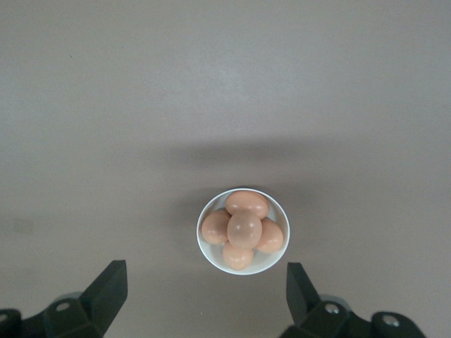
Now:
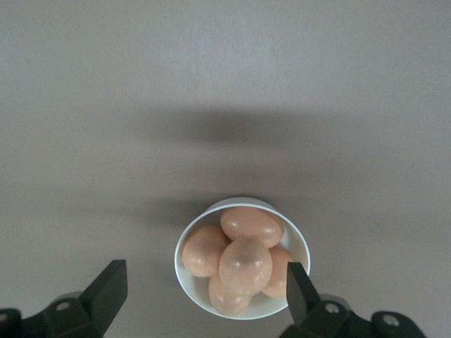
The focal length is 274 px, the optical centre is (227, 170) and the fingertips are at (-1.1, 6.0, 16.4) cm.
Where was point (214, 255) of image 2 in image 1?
[223, 226]
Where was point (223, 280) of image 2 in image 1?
[231, 242]
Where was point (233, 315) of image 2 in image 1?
[242, 269]
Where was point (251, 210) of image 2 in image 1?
[246, 194]
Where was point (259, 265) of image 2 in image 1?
[252, 226]
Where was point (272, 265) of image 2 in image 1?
[262, 227]
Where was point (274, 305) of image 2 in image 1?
[270, 260]
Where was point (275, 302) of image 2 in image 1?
[270, 258]
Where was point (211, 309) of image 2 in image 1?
[226, 268]
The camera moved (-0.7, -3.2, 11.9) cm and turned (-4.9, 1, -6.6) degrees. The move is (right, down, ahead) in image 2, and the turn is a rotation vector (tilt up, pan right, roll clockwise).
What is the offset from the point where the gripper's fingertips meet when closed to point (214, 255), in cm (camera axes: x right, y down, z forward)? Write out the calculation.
In image 1: (223, 226)
Lens distortion: small
Corrected for the turn = (223, 226) rotated by (4.9, -1, 6.6) degrees = (213, 201)
Parallax in y = 201 - 255 = -54 px
Pixels from centre = 201 - 170 = 31 px
Depth = (focal length × move down - pixels from centre × move ahead) / parallax = (274 × (-3.2) - 31 × 11.9) / (-54) = (-876.8 - 368.9) / (-54) = -1245.7 / (-54) = 23.1 cm
Right of the camera = (x - centre x) × depth / focal length = (214 - 227) × 23.1 / 274 = -1.1 cm
Down from the camera = (y - centre y) × depth / focal length = (255 - 170) × 23.1 / 274 = 7.2 cm
From the fingertips = (right, down, depth) - fingertips = (-1.1, 7.2, 23.1) - (-1.1, 6.0, 16.4) = (0.0, 1.2, 6.7) cm
Would the fingertips close on that exact spot? no
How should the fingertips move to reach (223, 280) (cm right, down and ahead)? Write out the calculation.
In image 1: (231, 242)
Lens distortion: small
Corrected for the turn = (231, 242) rotated by (4.9, -1, 6.6) degrees = (219, 217)
Parallax in y = 217 - 280 = -63 px
Pixels from centre = 217 - 170 = 47 px
Depth = (focal length × move down - pixels from centre × move ahead) / parallax = (274 × (-3.2) - 47 × 11.9) / (-63) = (-876.8 - 559.3) / (-63) = -1436.1 / (-63) = 22.8 cm
Right of the camera = (x - centre x) × depth / focal length = (223 - 227) × 22.8 / 274 = -0.3 cm
Down from the camera = (y - centre y) × depth / focal length = (280 - 170) × 22.8 / 274 = 9.2 cm
From the fingertips = (right, down, depth) - fingertips = (-0.3, 9.2, 22.8) - (-1.1, 6.0, 16.4) = (0.8, 3.2, 6.4) cm
Would the fingertips close on that exact spot? no
